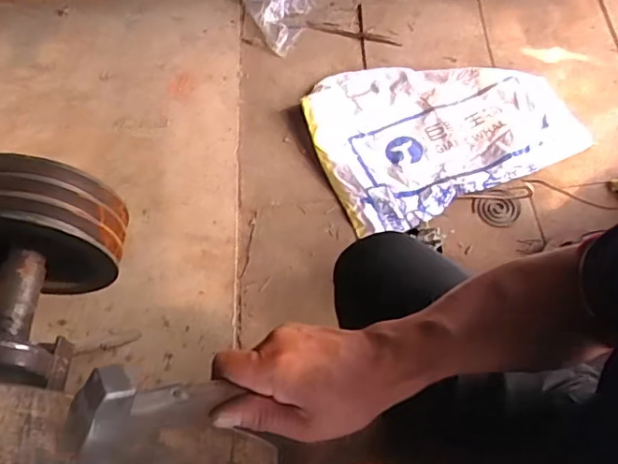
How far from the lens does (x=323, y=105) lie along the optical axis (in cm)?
119.4

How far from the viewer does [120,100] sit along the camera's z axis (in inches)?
49.58

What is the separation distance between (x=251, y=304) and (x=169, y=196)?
28.6 cm

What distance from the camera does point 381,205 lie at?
1094 millimetres

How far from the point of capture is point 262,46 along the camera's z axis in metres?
1.326

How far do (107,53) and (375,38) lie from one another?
62.5 cm

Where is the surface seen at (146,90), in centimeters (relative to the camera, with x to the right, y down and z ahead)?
(-36.5, -31.8, 126.5)

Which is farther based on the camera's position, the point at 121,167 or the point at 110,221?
the point at 121,167

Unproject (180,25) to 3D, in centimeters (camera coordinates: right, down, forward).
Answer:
(-31.3, -50.4, 138.0)

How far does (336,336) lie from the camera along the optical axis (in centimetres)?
41.3

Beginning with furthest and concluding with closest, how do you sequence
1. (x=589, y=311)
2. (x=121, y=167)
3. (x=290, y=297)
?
(x=121, y=167) → (x=290, y=297) → (x=589, y=311)

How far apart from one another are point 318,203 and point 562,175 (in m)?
0.480

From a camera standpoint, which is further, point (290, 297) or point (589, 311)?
point (290, 297)

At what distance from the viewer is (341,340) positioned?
1.338 feet

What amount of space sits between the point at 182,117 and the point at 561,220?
2.641 ft

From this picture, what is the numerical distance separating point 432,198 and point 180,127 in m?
0.553

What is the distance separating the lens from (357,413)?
0.389 m

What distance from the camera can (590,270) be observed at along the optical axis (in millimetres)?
446

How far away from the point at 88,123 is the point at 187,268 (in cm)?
42.6

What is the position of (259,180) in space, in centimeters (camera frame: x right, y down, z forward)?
(-10.1, -10.6, 115.5)

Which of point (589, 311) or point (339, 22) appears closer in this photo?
point (589, 311)

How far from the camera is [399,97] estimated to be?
4.015ft

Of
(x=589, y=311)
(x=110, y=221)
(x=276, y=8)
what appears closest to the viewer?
(x=589, y=311)
